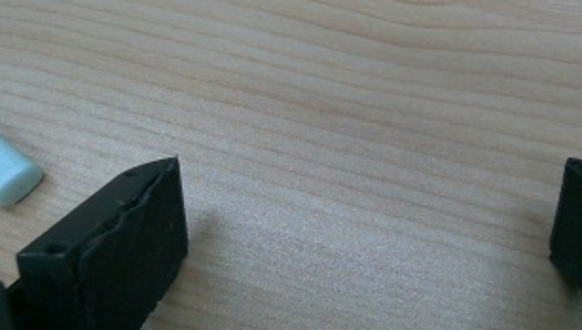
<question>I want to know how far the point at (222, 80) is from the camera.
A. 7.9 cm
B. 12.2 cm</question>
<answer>B. 12.2 cm</answer>
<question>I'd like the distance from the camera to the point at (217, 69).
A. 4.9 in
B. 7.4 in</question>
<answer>A. 4.9 in</answer>
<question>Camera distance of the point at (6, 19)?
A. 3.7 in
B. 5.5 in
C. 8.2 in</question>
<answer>B. 5.5 in</answer>
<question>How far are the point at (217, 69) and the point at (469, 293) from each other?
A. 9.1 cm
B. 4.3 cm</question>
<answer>A. 9.1 cm</answer>
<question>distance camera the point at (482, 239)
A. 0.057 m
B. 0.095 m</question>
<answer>B. 0.095 m</answer>
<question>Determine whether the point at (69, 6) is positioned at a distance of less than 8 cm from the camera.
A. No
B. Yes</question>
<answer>A. No</answer>
